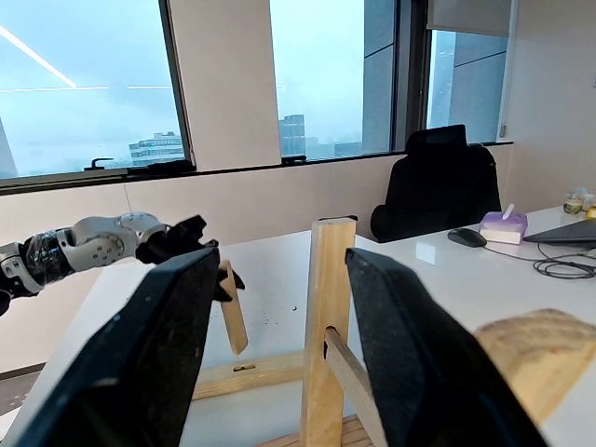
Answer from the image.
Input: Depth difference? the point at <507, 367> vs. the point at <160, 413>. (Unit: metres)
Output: 0.024m
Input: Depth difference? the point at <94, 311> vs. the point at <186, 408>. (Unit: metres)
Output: 0.498m
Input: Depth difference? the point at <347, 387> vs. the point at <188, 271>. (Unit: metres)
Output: 0.131m
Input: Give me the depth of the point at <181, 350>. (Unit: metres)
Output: 0.072m
